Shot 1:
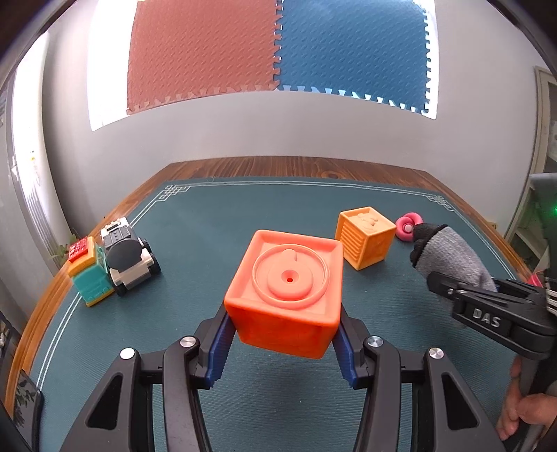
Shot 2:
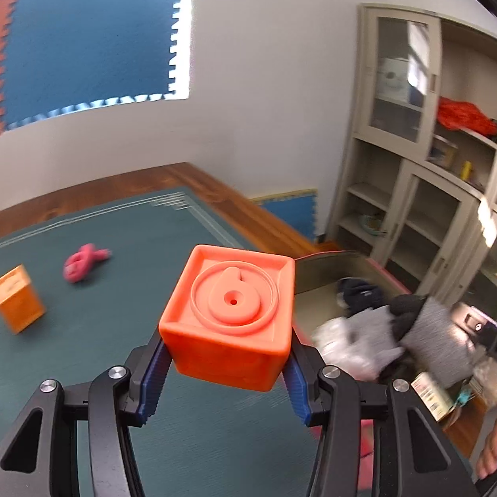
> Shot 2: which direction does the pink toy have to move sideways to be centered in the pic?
right
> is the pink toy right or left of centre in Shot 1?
right
